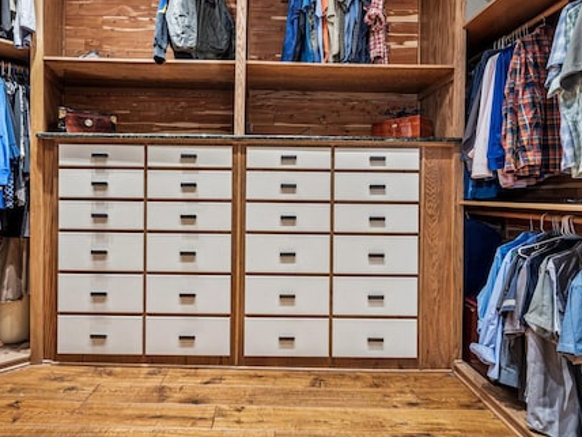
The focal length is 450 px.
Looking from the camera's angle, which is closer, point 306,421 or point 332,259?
point 306,421

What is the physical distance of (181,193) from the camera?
97.5 inches

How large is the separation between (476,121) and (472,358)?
1297mm

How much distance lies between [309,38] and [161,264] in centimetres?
159

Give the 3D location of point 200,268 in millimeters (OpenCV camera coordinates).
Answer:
(-513, 282, 2499)

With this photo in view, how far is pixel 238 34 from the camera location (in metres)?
2.49

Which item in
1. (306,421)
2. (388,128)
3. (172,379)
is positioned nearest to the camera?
(306,421)

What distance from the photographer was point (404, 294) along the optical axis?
2594 mm

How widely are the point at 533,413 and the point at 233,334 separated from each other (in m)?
1.44

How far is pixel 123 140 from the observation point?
2.42 metres

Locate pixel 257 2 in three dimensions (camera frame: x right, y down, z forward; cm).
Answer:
(-24, -149, 306)

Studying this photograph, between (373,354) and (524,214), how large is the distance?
107 centimetres

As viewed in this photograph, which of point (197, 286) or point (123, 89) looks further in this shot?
point (123, 89)

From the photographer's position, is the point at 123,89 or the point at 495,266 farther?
the point at 123,89

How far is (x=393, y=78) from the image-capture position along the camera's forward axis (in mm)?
2809

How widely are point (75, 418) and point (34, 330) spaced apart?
0.77 metres

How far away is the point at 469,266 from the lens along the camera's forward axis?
2.74 metres

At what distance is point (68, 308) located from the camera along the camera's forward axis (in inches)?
96.2

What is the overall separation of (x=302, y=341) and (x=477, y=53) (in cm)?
209

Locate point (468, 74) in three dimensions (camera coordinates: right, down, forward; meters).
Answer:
(1.07, -0.88, 2.83)

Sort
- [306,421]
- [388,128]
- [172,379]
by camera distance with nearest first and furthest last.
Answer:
[306,421] < [172,379] < [388,128]

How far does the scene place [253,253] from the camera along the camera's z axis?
2.52m

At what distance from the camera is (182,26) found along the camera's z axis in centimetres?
248
